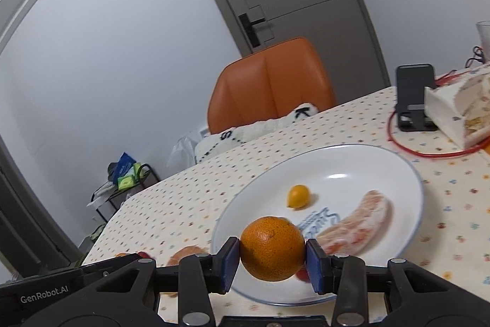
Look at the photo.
The small yellow kumquat: how wide?
[a] 0.6 in
[b] 1.9 in
[c] 0.3 in
[d] 1.1 in
d
What's the straight distance from the tissue pack at pixel (x=466, y=106) over to the small yellow kumquat at pixel (x=297, y=196)?
[a] 4.8 in
[b] 8.7 in
[c] 15.9 in
[d] 2.6 in
b
distance from the phone stand at pixel (x=415, y=96) to the orange at pixel (x=272, y=253)?
[a] 13.3 in
[b] 26.1 in
a
I want to know how far the tissue pack is from the camera.
[a] 30.9 in
[b] 4.8 in
[c] 8.9 in
[d] 16.6 in
c
